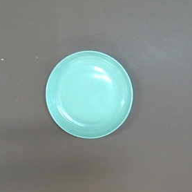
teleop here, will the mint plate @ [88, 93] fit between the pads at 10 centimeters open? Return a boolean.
false
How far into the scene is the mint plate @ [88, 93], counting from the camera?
62.6 centimeters
